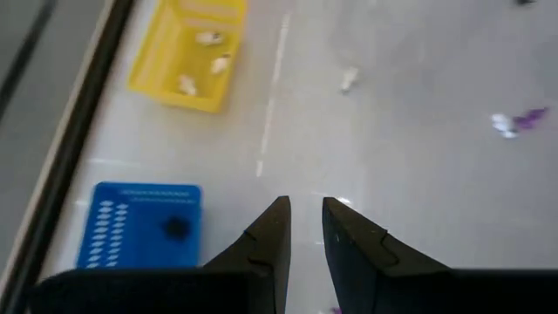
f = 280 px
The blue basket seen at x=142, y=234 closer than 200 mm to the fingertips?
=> no
